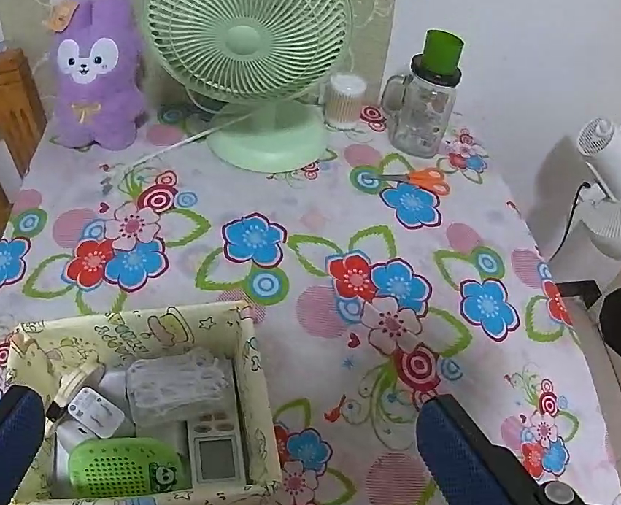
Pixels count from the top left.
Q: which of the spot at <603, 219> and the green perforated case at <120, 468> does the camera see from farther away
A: spot at <603, 219>
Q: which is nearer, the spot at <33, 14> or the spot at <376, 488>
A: spot at <376, 488>
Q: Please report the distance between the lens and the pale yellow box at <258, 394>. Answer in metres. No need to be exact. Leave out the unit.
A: 0.31
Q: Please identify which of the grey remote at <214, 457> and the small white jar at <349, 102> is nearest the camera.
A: grey remote
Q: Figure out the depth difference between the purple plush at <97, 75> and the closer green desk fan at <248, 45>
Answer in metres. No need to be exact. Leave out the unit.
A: 0.11
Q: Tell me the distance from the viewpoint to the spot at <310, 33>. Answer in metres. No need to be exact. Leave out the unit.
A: 0.40
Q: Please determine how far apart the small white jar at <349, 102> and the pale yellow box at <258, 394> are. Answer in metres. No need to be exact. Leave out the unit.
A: 0.47
